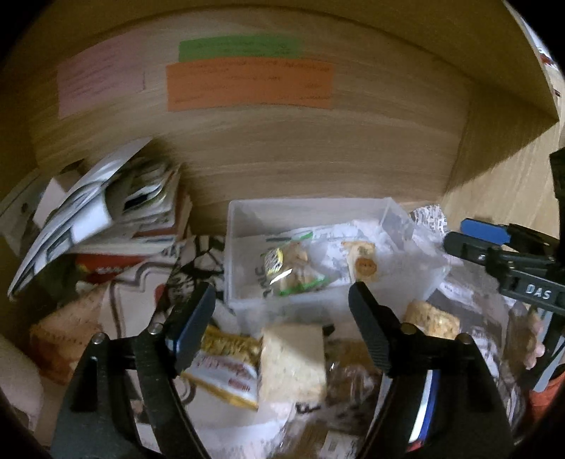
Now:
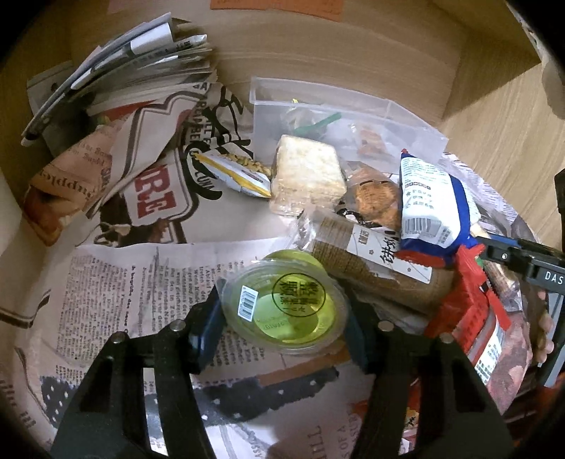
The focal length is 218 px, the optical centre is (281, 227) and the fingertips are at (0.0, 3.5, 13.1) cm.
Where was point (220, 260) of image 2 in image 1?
[224, 445]
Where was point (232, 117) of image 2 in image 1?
[213, 260]
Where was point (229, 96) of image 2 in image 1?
[206, 244]
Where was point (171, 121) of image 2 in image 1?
[148, 299]
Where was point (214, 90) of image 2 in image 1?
[187, 247]
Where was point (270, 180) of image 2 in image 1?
[257, 373]
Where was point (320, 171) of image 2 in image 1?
[303, 376]
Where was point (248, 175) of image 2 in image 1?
[235, 386]
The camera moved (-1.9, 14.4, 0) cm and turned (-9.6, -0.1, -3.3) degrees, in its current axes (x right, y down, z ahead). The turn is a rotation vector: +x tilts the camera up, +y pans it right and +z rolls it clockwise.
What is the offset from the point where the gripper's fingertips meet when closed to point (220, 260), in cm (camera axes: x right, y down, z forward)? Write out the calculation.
Match in image 1: (224, 445)
Lens distortion: too large to triangulate
Depth ≈ 14.2 cm
Right of the camera ≈ -4.2 cm
Down from the camera ≈ 2.2 cm
From the fingertips = (right, down, depth) − fingertips = (-4.2, 2.2, 14.2) − (0.0, 3.5, 13.1) = (-4.2, -1.3, 1.1) cm
Would the fingertips close on that exact spot? maybe
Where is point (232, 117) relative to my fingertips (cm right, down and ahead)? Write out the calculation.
Match in image 1: (213, 260)
Lens distortion: too large to triangulate
Depth ≈ 26.4 cm
Right of the camera ≈ -6.8 cm
Down from the camera ≈ -15.1 cm
From the fingertips = (right, down, depth) − fingertips = (-6.8, -15.1, 26.4) − (0.0, 3.5, 13.1) = (-6.8, -18.6, 13.3) cm
Would the fingertips close on that exact spot? no
